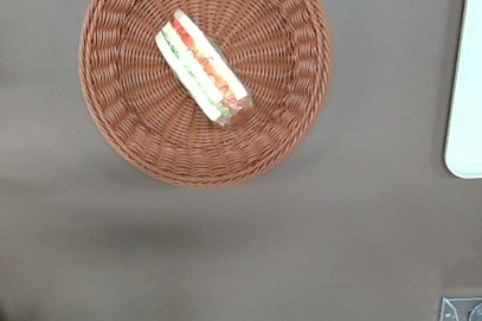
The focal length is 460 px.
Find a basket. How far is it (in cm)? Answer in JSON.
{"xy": [130, 116], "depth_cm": 59.5}
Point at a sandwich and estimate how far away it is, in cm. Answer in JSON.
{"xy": [206, 68], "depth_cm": 49.6}
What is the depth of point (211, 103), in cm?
48.4
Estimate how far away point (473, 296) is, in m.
0.68
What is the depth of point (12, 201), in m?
0.66
